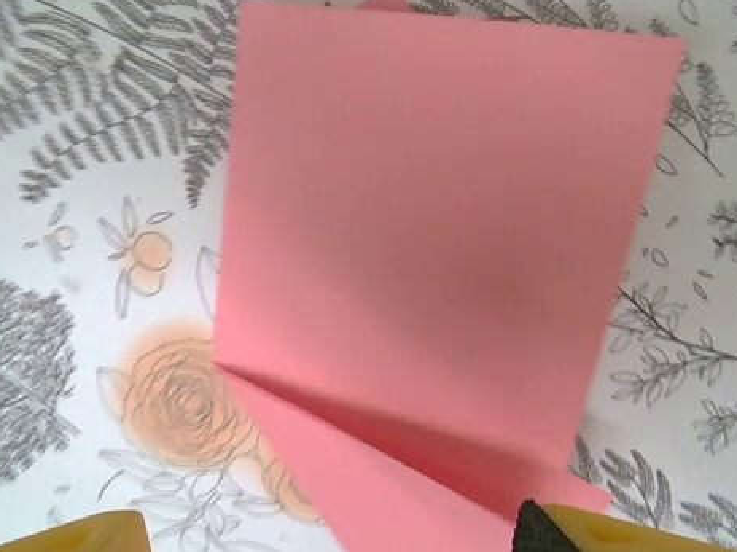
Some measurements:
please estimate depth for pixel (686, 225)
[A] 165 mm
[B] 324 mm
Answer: [A] 165 mm
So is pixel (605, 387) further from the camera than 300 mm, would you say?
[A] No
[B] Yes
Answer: [A] No
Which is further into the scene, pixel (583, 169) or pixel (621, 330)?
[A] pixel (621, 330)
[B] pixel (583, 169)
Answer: [A] pixel (621, 330)
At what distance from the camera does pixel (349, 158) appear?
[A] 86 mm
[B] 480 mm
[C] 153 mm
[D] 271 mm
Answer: [C] 153 mm
